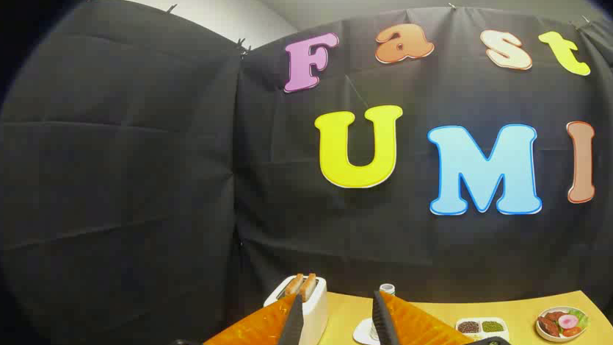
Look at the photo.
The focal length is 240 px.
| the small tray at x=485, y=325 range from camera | 38.4 centimetres |
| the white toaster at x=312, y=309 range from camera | 43.9 centimetres |
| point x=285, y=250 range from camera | 90.4 centimetres |
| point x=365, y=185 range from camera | 76.9 centimetres |
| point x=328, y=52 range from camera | 91.6 centimetres |
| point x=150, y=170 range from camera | 73.0 centimetres |
